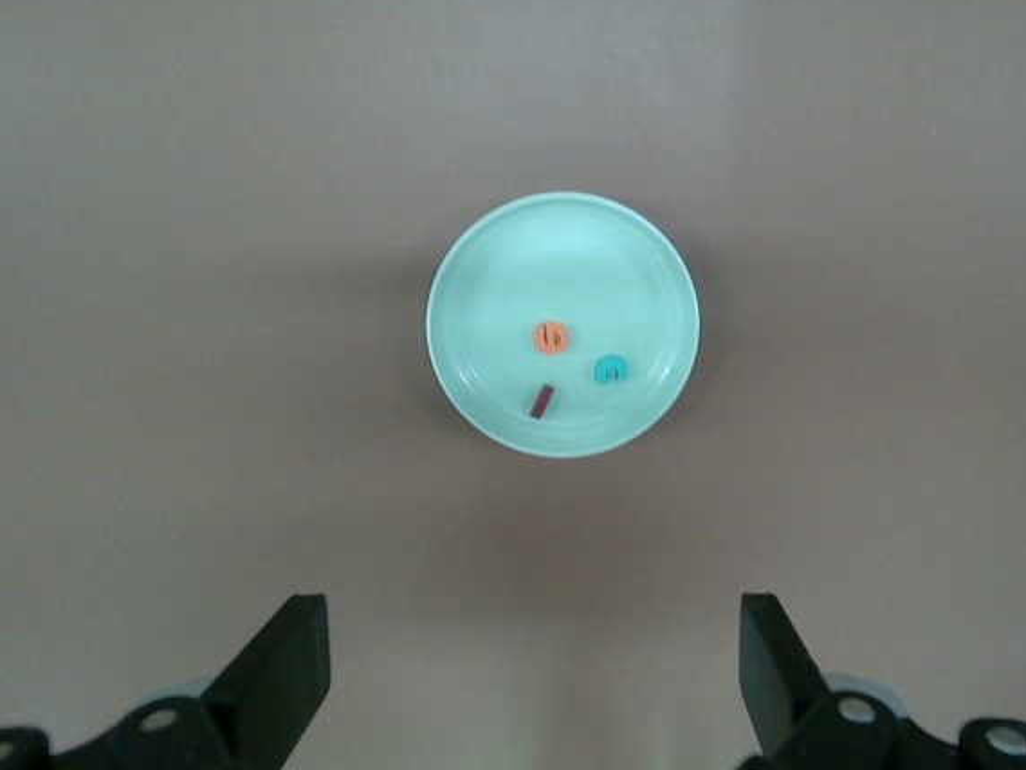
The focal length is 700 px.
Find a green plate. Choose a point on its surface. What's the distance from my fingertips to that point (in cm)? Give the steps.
Where the fingertips would meet: at (536, 609), depth ≈ 16.4 cm
Green plate: at (577, 260), depth ≈ 51.3 cm
Forward = object depth - fingertip depth = 51.3 - 16.4 = 34.9 cm
Right of the fingertips ≈ 0.8 cm
Down from the fingertips ≈ -12.4 cm
Total distance = √(forward² + right² + down²) = √(34.9² + 0.8² + (-12.4)²) = 37.0 cm
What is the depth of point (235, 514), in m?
0.56
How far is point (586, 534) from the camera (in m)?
0.58
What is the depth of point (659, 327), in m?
0.53
